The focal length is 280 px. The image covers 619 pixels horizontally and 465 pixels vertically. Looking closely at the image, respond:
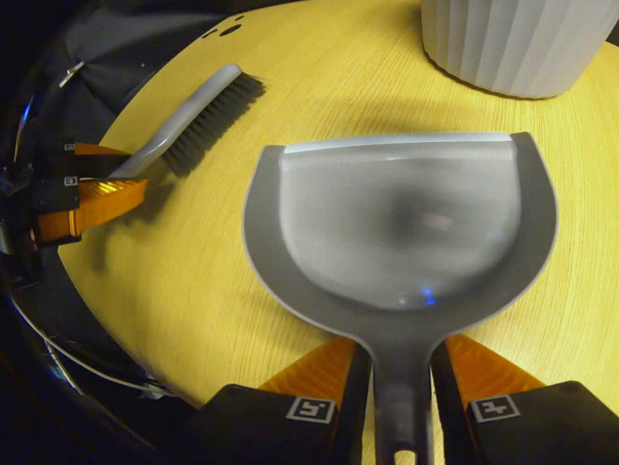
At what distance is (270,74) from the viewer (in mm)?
269

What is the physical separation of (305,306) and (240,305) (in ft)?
0.25

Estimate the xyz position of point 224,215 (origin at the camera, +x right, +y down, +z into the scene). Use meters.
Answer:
(-0.074, -0.015, 0.226)

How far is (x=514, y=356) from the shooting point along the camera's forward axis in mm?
121

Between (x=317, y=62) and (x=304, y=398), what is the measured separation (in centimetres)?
32.4

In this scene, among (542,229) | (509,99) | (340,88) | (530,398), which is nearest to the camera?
(530,398)

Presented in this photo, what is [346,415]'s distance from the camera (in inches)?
2.88

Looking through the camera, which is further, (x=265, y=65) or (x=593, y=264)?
(x=265, y=65)

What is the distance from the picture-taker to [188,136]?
9.59 inches

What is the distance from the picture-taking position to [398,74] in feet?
0.68

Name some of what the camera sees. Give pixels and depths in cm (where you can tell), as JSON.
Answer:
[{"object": "grey dustpan", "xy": [402, 224], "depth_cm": 16.1}, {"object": "broom", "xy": [199, 114]}]

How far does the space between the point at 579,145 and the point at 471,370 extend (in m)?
0.22

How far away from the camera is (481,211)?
143mm

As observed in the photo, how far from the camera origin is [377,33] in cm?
23.9

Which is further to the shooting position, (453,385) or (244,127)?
(244,127)

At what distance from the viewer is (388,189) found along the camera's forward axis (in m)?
0.17

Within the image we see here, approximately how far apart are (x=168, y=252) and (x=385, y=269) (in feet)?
0.69

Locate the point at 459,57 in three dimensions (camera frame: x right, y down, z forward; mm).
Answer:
(106, -160, 148)
